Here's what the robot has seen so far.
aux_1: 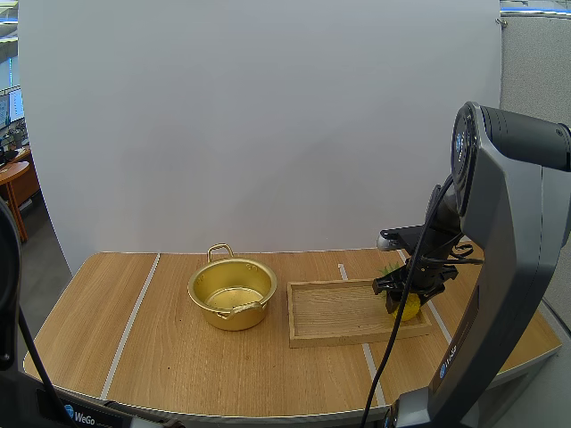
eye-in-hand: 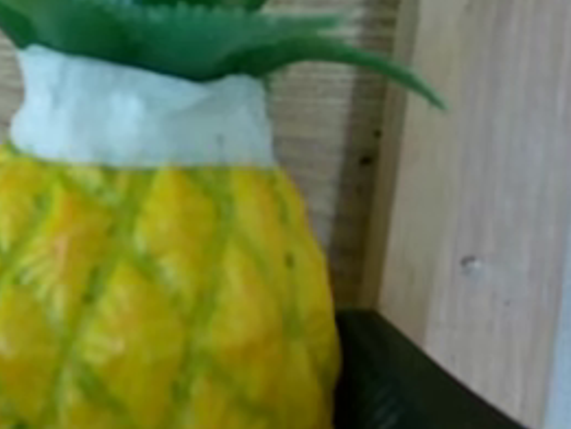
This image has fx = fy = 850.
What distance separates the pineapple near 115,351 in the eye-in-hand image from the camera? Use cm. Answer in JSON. {"value_cm": 8.6}
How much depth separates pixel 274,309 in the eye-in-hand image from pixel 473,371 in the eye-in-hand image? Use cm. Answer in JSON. {"value_cm": 6.6}
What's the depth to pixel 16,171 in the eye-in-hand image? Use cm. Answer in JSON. {"value_cm": 9.3}
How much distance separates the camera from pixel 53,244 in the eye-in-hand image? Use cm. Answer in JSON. {"value_cm": 8.8}
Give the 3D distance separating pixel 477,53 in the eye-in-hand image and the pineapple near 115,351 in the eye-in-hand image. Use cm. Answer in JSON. {"value_cm": 9.4}
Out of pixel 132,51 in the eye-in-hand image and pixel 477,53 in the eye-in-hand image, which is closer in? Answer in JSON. {"value": "pixel 132,51 in the eye-in-hand image"}
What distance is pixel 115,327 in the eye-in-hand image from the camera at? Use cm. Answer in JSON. {"value_cm": 8.6}
